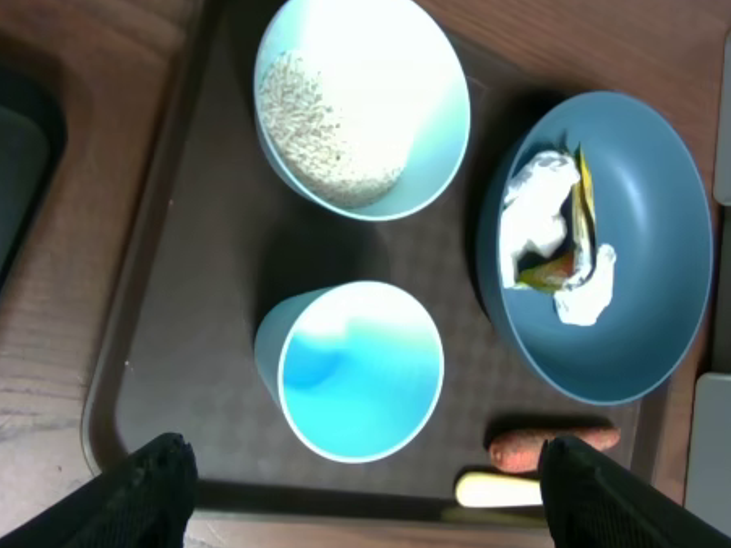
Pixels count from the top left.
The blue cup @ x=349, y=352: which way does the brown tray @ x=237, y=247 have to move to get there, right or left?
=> Right
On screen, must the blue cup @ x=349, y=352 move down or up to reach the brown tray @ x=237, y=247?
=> Up
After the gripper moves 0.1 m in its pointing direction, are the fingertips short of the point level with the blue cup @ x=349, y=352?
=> Yes
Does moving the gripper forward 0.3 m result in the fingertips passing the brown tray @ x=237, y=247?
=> Yes
